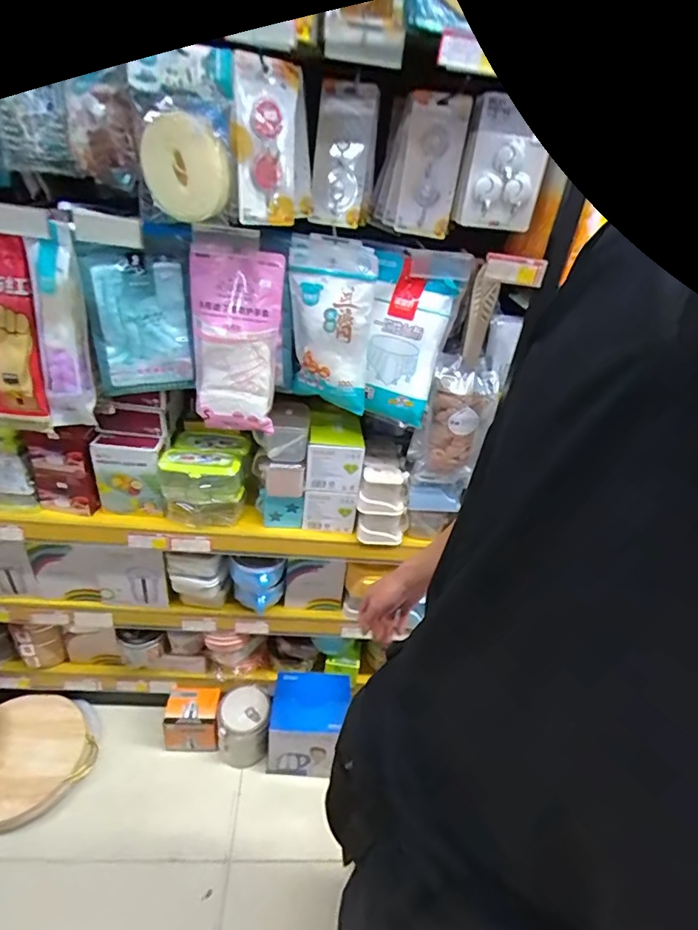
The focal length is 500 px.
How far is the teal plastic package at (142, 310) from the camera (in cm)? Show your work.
Opposite edges: (148, 225), (164, 391)
Actual size ~ 29.2 cm
Size in pixels = sqrt((164 - 148)**2 + (391 - 225)**2) = 167 px
Depth = focal length * actual size / size in pixels = 500 * 29.2 / 167 = 87.4 cm
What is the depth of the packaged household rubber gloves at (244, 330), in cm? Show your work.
Opposite edges: (240, 229), (226, 429)
Actual size ~ 36.3 cm
Size in pixels = sqrt((240 - 226)**2 + (429 - 229)**2) = 200 px
Depth = focal length * actual size / size in pixels = 500 * 36.3 / 200 = 90.8 cm
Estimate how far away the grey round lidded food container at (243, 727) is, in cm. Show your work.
Opposite edges: (246, 685), (238, 768)
Actual size ~ 22.8 cm
Size in pixels = sqrt((246 - 238)**2 + (768 - 685)**2) = 83 px
Depth = focal length * actual size / size in pixels = 500 * 22.8 / 83 = 137.3 cm
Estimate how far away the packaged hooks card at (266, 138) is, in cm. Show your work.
Opposite edges: (263, 55), (276, 227)
Actual size ~ 25.5 cm
Size in pixels = sqrt((276 - 263)**2 + (227 - 55)**2) = 172 px
Depth = focal length * actual size / size in pixels = 500 * 25.5 / 172 = 74.1 cm
